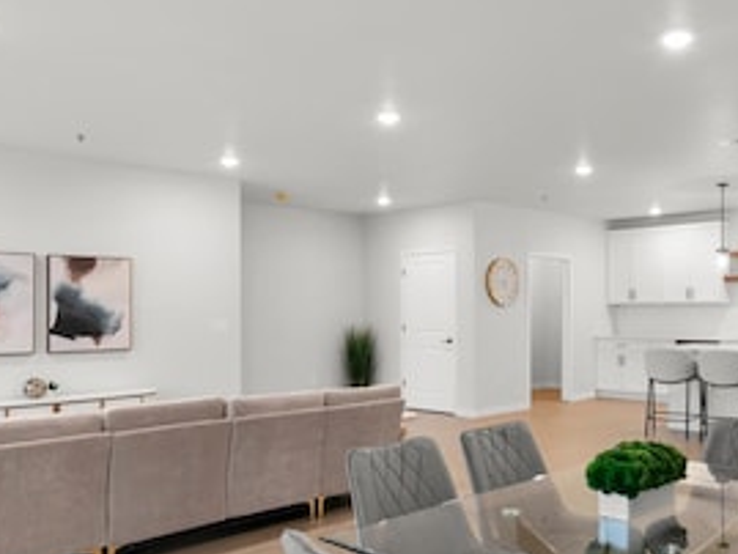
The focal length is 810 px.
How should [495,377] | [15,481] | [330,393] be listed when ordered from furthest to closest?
[495,377]
[330,393]
[15,481]

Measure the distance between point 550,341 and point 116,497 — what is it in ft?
30.2

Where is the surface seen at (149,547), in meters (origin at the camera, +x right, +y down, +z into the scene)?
(-1.20, 1.52, 4.59)

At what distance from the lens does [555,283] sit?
12.4 meters

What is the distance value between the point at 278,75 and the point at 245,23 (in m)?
0.82

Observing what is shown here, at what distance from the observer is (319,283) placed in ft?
34.3

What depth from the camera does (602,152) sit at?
22.4 feet

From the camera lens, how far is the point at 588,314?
36.1 feet

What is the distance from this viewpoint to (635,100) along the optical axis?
5.20 metres

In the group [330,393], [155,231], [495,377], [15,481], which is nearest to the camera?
[15,481]

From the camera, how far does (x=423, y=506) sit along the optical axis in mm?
2709

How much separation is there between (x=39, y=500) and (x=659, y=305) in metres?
8.73

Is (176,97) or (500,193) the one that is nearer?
(176,97)

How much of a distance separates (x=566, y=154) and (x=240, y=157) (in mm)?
2831

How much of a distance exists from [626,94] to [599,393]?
22.0ft

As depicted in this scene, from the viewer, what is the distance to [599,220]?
1118cm

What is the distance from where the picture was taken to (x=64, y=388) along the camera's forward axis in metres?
7.39

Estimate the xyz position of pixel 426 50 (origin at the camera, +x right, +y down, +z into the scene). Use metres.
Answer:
(0.34, -1.18, 4.48)

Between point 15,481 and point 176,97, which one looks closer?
point 15,481

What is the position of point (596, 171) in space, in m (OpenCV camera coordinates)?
(2.20, -1.00, 7.68)

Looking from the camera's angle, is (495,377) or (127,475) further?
(495,377)

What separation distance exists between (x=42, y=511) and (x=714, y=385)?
5903 mm

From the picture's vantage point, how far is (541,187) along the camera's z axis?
341 inches
